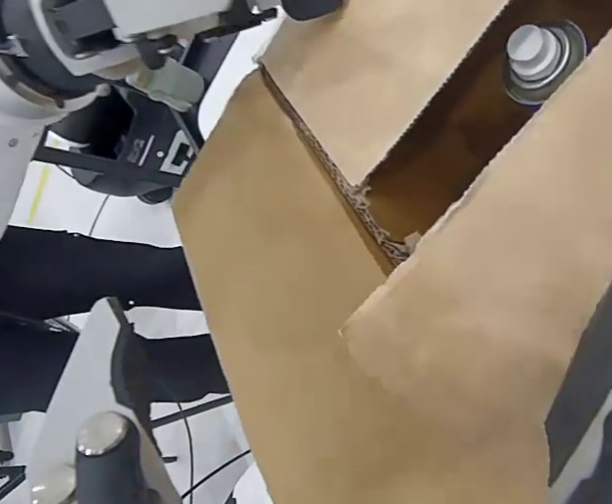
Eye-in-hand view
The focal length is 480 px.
Tell me the distance between the surface at [346, 187] and the surface at [104, 389].
A: 0.252 m B: 0.169 m
-> B
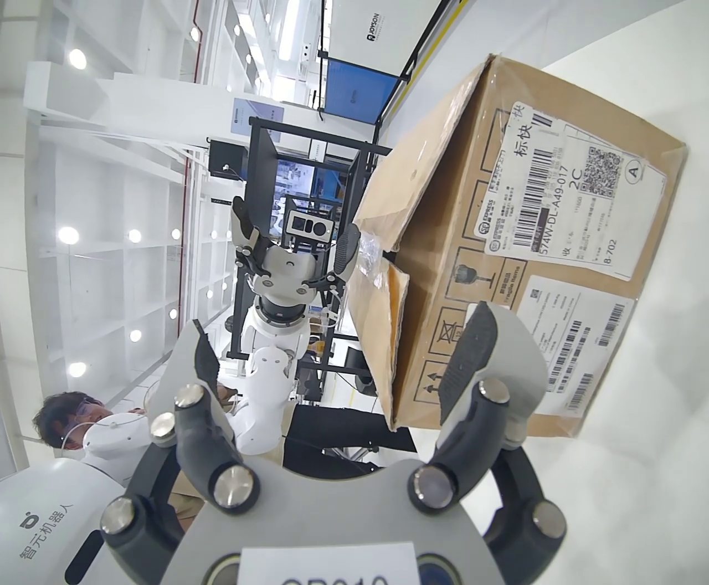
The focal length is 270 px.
Tell me the distance between the surface at [271, 538] and the surface at [464, 210].
A: 0.114 m B: 0.331 m C: 0.232 m D: 0.163 m
-> D
